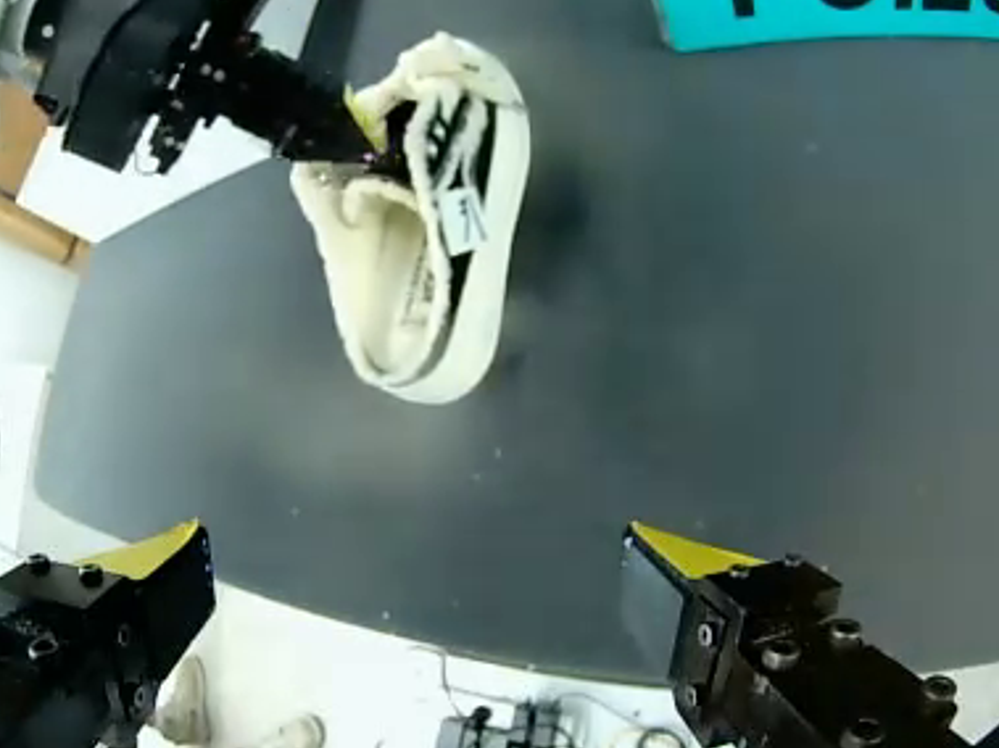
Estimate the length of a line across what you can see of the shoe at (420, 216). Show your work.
Real span ≈ 12.9 cm
Opposite edges: (295, 195), (513, 233)
Span in the image = sqrt((513 - 295)^2 + (233 - 195)^2) = 221 px
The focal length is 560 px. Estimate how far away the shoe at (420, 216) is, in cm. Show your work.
Depth = focal length * real span / span in the image = 560 * 12.9 / 221 = 32.7 cm
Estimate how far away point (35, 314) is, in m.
1.269
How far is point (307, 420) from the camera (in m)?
0.376
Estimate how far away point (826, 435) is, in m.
0.209
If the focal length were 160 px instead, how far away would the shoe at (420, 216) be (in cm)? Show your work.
Depth = focal length * real span / span in the image = 160 * 12.9 / 221 = 9.3 cm
